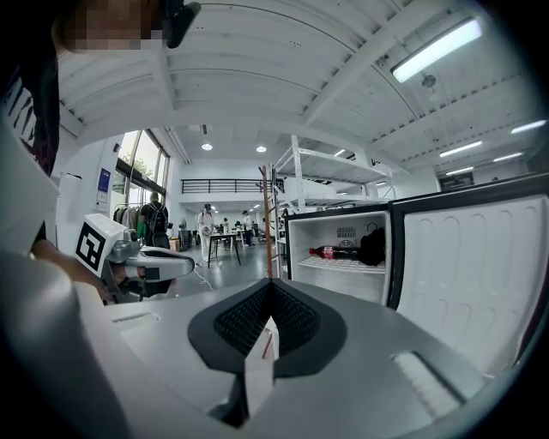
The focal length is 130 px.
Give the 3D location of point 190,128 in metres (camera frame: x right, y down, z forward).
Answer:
(-3.074, -3.243, 3.805)

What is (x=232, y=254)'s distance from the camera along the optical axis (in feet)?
12.772

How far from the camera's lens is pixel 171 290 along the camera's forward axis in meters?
1.498

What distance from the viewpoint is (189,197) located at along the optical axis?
240.44 inches

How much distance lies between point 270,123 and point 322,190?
4283 millimetres

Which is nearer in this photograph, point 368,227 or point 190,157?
point 368,227

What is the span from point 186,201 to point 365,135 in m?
7.669

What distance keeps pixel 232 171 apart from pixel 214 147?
1.654m

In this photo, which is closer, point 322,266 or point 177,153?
point 322,266

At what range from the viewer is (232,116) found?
1476 millimetres

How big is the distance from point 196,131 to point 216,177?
8.943 ft

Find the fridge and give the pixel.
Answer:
[339, 236]

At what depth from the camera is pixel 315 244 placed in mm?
678

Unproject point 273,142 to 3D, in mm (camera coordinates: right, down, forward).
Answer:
(-8, -3140, 5188)

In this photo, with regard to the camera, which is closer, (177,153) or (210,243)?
(210,243)

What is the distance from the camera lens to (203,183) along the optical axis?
642.9cm

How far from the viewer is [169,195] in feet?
16.696

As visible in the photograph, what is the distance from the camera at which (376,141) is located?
91.95 inches
